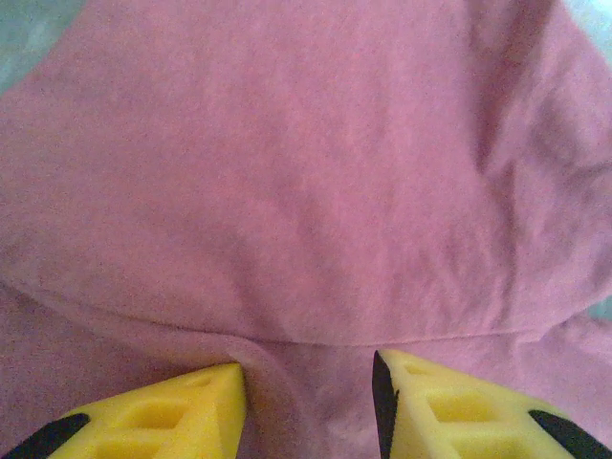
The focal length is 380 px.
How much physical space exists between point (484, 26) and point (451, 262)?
0.278 ft

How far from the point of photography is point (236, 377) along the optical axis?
8.7cm

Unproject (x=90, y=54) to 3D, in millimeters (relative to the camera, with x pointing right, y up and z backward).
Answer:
(-49, 41, -87)

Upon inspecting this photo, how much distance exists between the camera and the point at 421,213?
124 millimetres

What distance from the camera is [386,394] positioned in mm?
78

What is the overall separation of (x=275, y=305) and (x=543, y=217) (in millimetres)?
105

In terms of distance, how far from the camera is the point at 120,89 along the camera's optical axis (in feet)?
0.293

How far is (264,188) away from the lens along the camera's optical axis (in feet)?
0.345

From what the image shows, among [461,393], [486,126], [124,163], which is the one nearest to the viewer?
[461,393]

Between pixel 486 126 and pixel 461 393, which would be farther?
pixel 486 126

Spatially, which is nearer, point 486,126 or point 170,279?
point 170,279

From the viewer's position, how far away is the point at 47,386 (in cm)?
8.1

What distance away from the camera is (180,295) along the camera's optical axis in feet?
0.299

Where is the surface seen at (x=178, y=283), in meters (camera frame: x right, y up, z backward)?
(-0.030, -0.013, -0.092)

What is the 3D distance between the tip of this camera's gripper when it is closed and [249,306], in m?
0.022

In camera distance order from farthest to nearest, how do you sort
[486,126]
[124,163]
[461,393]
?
[486,126]
[124,163]
[461,393]

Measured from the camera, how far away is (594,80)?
138 millimetres

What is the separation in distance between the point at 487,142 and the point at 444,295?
0.185 ft

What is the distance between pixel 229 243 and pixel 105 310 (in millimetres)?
33

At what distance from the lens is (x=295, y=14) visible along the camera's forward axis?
0.352 ft

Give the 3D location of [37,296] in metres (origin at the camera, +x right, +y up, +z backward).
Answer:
(-0.058, -0.015, -0.082)

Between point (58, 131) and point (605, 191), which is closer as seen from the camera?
point (58, 131)

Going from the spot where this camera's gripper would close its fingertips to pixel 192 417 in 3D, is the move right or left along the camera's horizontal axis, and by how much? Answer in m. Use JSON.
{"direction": "left", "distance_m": 0.020}

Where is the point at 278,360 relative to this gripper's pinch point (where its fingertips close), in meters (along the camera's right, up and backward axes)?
(-0.007, 0.000, -0.007)

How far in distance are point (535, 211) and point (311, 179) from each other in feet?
0.287

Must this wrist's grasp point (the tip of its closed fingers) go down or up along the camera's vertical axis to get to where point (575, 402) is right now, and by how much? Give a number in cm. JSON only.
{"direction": "down", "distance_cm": 2.9}

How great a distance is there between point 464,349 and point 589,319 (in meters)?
0.059
